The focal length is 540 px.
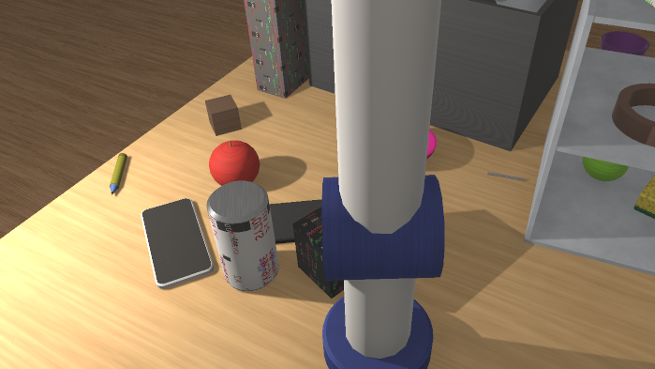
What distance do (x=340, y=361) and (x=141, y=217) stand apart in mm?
367

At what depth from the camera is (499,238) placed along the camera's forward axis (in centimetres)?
69.4

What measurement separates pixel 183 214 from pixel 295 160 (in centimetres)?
18.7

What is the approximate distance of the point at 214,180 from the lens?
2.646 ft

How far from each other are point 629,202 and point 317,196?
43.0 cm

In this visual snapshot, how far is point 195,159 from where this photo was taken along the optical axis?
2.777 feet

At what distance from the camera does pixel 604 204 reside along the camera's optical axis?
28.49 inches

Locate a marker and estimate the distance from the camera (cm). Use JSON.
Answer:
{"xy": [118, 172], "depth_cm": 81.2}

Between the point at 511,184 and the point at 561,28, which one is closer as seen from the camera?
the point at 511,184

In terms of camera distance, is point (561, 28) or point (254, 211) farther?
point (561, 28)

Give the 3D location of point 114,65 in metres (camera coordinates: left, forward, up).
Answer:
(0.987, 2.588, 0.554)

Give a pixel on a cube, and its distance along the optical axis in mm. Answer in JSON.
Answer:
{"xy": [223, 115], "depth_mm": 870}

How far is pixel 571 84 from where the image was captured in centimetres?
53.3

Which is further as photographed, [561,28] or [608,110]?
[561,28]

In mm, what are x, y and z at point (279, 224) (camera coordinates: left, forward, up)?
(63, 721, -53)

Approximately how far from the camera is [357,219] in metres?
0.420

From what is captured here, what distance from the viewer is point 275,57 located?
3.006 ft

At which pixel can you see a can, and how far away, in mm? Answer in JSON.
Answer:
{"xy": [244, 235], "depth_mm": 586}

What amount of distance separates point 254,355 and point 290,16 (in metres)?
0.550

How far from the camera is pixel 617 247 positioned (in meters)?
0.666
